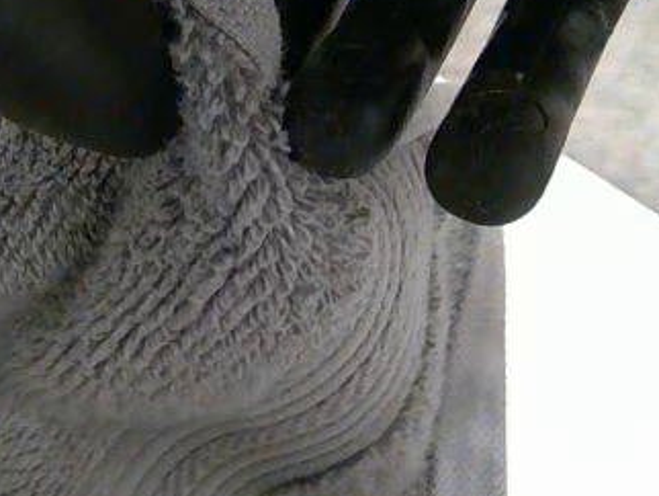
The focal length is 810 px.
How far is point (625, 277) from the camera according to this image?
523 millimetres

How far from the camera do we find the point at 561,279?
1.603 ft

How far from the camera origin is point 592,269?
514 millimetres

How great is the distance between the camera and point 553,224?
542 mm

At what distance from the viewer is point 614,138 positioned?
620mm
